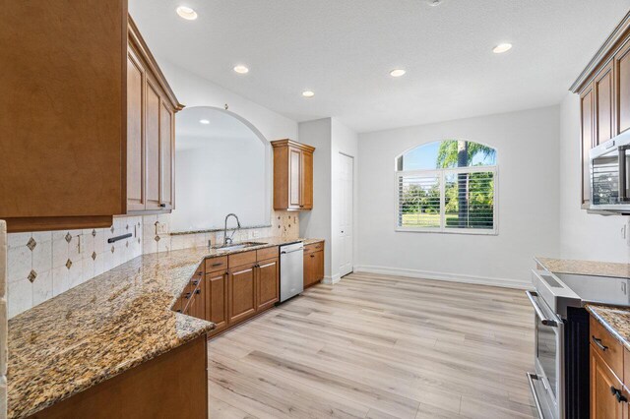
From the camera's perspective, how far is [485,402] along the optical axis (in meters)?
2.07

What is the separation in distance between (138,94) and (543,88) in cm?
475

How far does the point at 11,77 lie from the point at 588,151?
349 cm

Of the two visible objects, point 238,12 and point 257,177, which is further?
point 257,177

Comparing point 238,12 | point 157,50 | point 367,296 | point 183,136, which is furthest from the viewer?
point 183,136

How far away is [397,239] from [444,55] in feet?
11.9

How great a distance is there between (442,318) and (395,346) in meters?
1.08

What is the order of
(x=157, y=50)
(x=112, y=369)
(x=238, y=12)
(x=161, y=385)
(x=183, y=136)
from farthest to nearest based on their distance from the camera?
(x=183, y=136)
(x=157, y=50)
(x=238, y=12)
(x=161, y=385)
(x=112, y=369)

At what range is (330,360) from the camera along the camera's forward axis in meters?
2.65

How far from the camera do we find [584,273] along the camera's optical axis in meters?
2.14

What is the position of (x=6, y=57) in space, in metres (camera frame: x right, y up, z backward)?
(-0.92, 0.45, -0.88)

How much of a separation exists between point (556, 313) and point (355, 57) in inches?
111

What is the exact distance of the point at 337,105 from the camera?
4.64 m

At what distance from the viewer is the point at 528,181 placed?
4855 mm

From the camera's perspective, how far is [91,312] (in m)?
1.42

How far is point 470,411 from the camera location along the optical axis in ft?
6.51

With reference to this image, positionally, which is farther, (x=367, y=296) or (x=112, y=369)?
(x=367, y=296)

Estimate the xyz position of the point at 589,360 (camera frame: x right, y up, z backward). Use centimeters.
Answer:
(140, -77, -151)

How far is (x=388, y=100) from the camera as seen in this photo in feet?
14.5

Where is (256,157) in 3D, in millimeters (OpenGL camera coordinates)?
(-1039, 917, -5227)

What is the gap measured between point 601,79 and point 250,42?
2.86 m

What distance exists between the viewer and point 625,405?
109 centimetres

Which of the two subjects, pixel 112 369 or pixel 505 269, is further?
pixel 505 269
